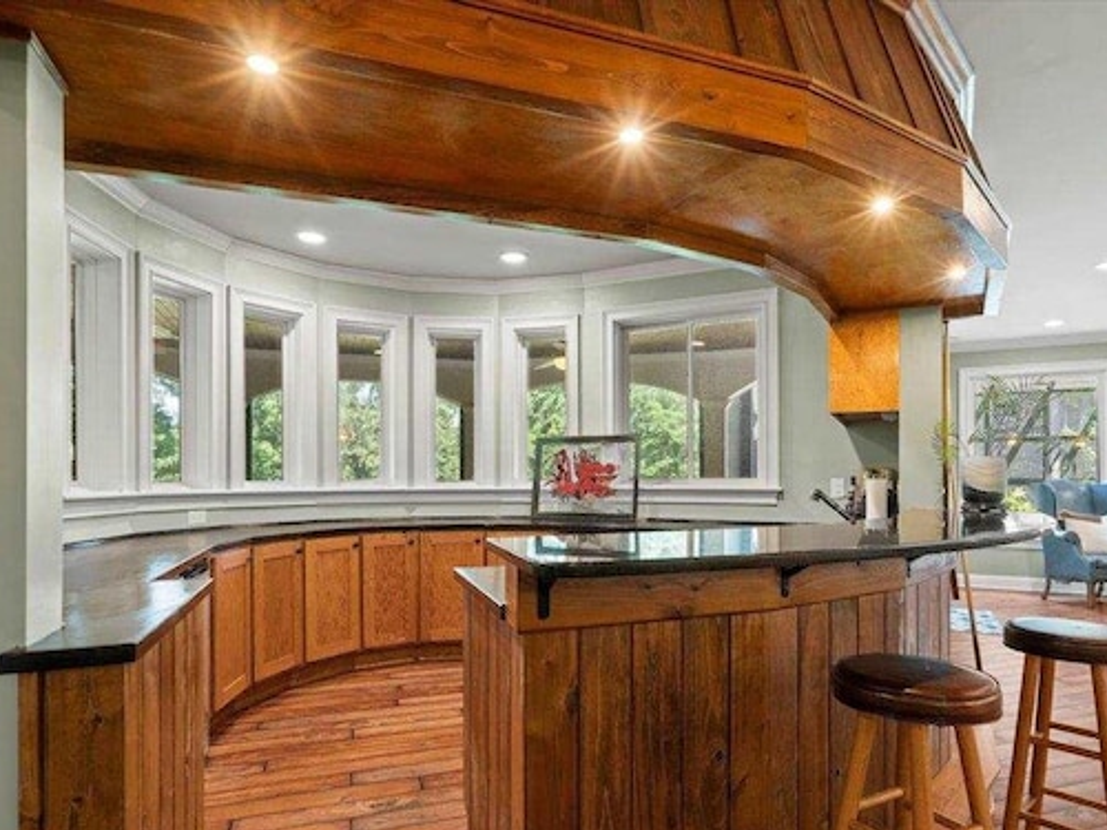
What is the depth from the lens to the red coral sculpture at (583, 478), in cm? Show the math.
Edge pixels: (551, 475), (618, 475)
Actual span across the view ≈ 31.2 cm
Span in the image = 618 - 551 = 67 px
Focal length ≈ 700 px
Depth = focal length * actual span / span in the image = 700 * 31.2 / 67 = 326.0 cm
